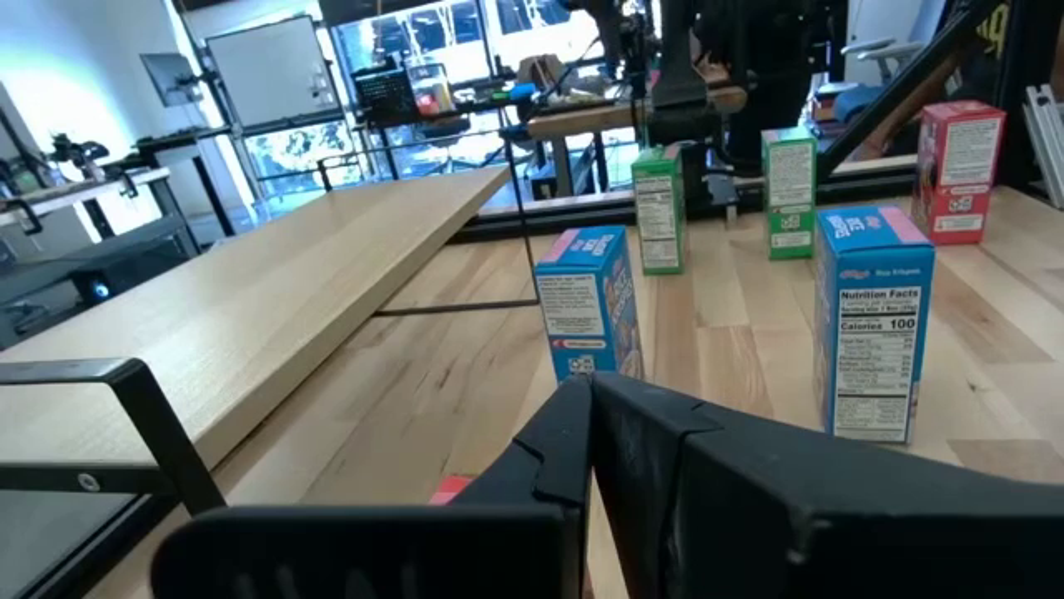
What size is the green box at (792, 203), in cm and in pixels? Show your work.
True span ≈ 12.7 cm
Edge pixels: (789, 129), (795, 257)
Span in pixels = √((795 - 789)² + (257 - 129)²) = 128 px
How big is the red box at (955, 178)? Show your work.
True span ≈ 12.9 cm
Edge pixels: (948, 243), (965, 101)
Span in pixels = √((965 - 948)² + (243 - 101)²) = 143 px
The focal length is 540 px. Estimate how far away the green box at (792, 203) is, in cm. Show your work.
Depth = focal length · true span / span in pixels = 540 · 12.7 / 128 = 53.6 cm
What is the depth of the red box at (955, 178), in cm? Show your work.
Depth = focal length · true span / span in pixels = 540 · 12.9 / 143 = 48.7 cm
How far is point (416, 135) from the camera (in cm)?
330.8
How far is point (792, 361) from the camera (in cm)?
39.7
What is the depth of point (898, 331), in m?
0.274
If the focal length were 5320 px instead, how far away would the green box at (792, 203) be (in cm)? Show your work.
Depth = focal length · true span / span in pixels = 5320 · 12.7 / 128 = 527.8 cm
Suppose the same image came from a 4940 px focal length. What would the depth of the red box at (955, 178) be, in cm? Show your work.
Depth = focal length · true span / span in pixels = 4940 · 12.9 / 143 = 445.6 cm
